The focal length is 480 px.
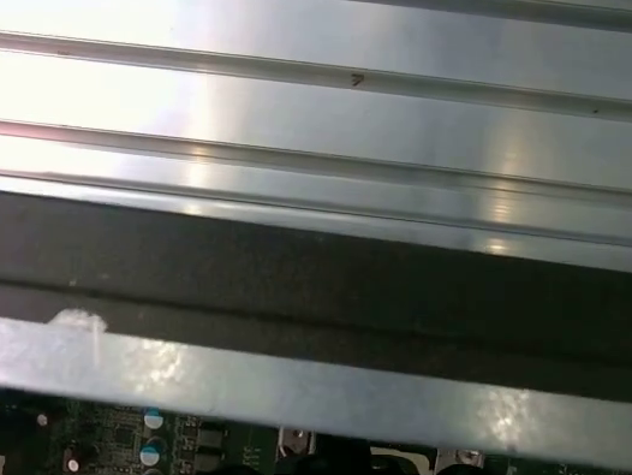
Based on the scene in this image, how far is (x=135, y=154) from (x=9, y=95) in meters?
0.059

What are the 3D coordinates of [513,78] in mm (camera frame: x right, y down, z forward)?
(90, -73, 219)

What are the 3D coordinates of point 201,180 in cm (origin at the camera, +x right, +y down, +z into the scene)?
(-5.3, -2.6, 22.0)

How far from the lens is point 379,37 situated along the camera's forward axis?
0.219 m

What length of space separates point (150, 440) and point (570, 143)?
22.7 cm

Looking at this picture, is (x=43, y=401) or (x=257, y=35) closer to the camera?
(x=43, y=401)

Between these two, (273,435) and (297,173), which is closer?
(273,435)

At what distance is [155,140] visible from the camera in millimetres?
220

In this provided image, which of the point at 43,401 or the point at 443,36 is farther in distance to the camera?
the point at 443,36

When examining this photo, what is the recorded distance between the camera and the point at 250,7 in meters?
0.217

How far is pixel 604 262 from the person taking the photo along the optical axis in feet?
0.720

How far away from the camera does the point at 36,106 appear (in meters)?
0.211

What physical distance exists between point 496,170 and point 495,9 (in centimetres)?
7.3

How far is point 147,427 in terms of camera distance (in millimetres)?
195

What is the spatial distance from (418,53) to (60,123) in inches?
6.52

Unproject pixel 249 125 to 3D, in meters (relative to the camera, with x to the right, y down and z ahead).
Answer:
(-0.031, -0.051, 0.220)

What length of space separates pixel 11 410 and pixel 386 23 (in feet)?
0.767

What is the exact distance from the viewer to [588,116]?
8.75 inches

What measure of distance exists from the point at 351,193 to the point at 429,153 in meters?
0.040

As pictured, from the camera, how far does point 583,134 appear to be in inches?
8.67

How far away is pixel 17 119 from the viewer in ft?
0.699
